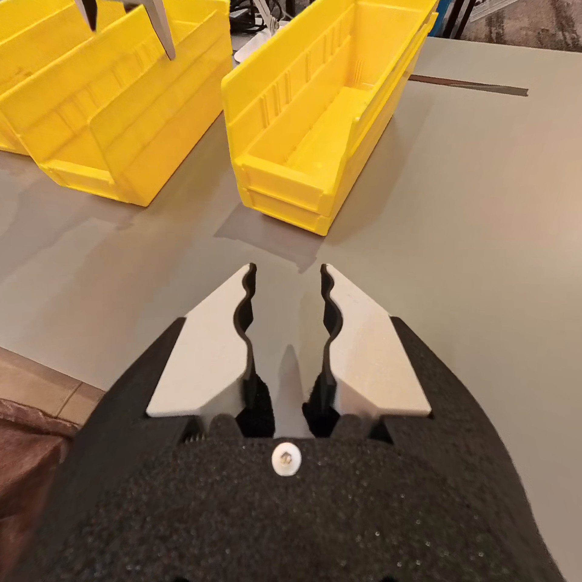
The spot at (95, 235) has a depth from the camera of 11.0in.
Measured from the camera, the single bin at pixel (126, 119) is 9.1in away.
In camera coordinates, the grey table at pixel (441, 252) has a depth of 10.2in.
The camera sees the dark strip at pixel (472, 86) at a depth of 15.8in.
